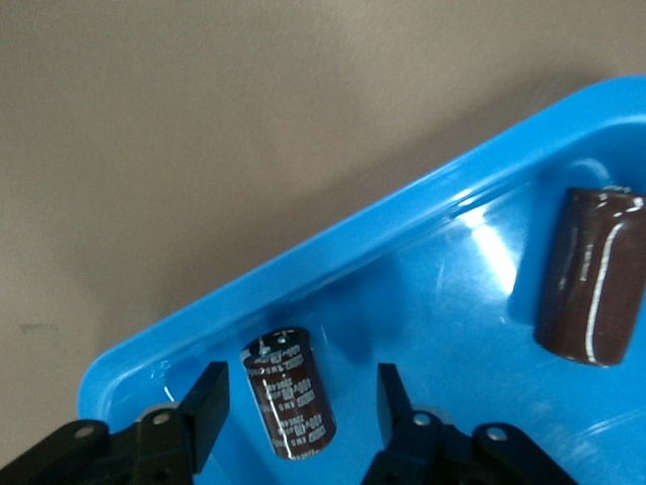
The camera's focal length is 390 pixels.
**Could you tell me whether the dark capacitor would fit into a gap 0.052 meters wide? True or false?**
true

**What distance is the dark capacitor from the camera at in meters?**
0.153

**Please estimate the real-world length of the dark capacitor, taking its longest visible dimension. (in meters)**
0.052

